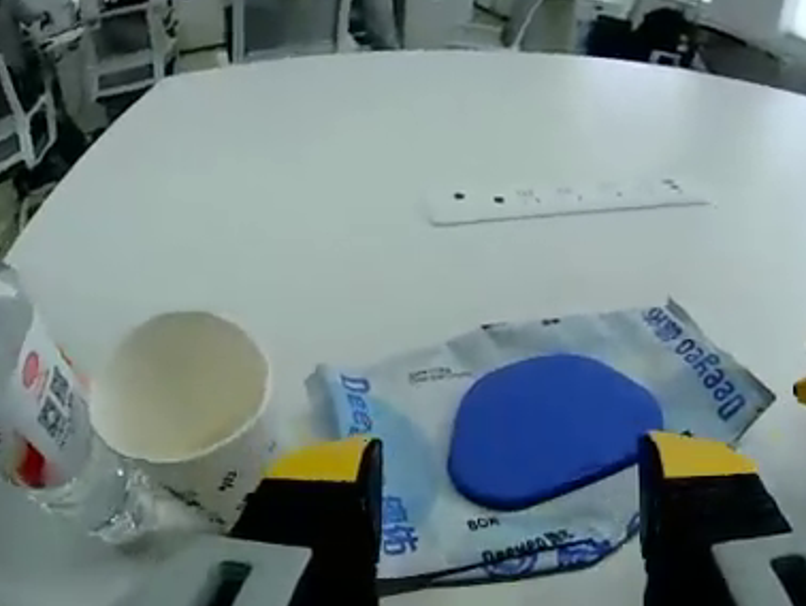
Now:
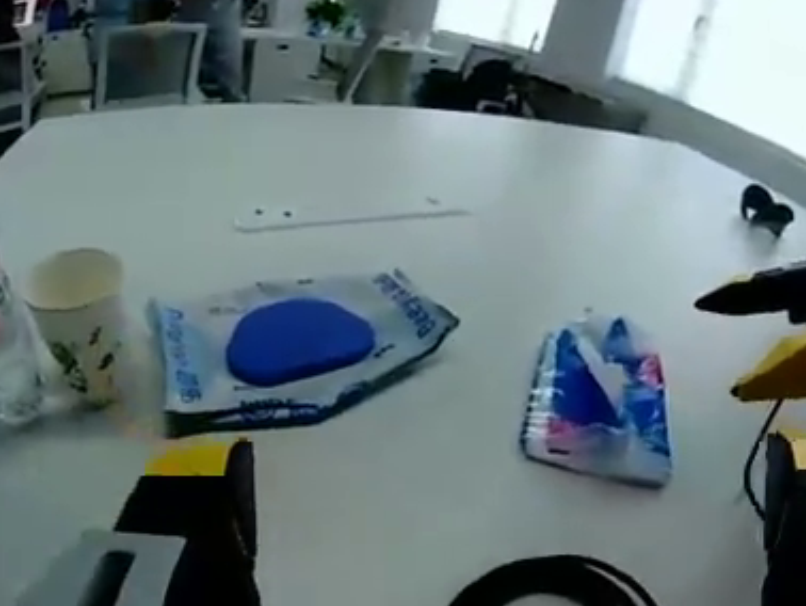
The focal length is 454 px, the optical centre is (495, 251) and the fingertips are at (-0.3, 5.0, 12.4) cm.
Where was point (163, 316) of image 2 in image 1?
[338, 393]
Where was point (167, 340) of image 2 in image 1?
[349, 433]
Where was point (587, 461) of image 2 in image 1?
out of view
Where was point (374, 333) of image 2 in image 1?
[660, 412]
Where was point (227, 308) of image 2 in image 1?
[437, 370]
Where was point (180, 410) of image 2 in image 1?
[386, 572]
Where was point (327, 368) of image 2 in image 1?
[603, 474]
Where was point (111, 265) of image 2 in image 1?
[243, 355]
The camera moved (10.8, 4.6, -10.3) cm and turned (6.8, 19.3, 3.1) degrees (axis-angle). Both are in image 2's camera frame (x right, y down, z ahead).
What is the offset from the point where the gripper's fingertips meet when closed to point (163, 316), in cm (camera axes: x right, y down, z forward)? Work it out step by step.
In image 1: (338, 393)
Lens distortion: noticeable, but triangulation still works here
Without the rotation = (338, 393) rotated by (-6.8, -19.3, -3.1) degrees = (132, 508)
Disparity in y = 508 - 316 = 192 px
Pixels from centre = 508 - 251 = 257 px
Depth = (focal length · move down - pixels from centre · move ahead) / disparity = (454 · 4.6 - 257 · (-10.3)) / 192 = (2088.4 - (-2647.1)) / 192 = 4735.5 / 192 = 24.7 cm
Right of the camera ≈ -22.9 cm
Down from the camera ≈ 4.5 cm
Offset = (right, down, depth) - fingertips = (-22.9, 4.5, 24.7) - (-0.3, 5.0, 12.4) = (-22.6, -0.5, 12.3) cm
Between the fingers? no
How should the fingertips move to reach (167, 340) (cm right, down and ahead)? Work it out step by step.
In image 1: (349, 433)
Lens distortion: noticeable, but triangulation still works here
Without the rotation = (349, 433) rotated by (-6.8, -19.3, -3.1) degrees = (149, 559)
Disparity in y = 559 - 340 = 219 px
Pixels from centre = 559 - 251 = 308 px
Depth = (focal length · move down - pixels from centre · move ahead) / disparity = (454 · 4.6 - 308 · (-10.3)) / 219 = (2088.4 - (-3172.4)) / 219 = 5260.8 / 219 = 24.0 cm
Right of the camera ≈ -22.0 cm
Down from the camera ≈ 5.9 cm
Offset = (right, down, depth) - fingertips = (-22.0, 5.9, 24.0) - (-0.3, 5.0, 12.4) = (-21.7, 0.9, 11.6) cm
Between the fingers? no
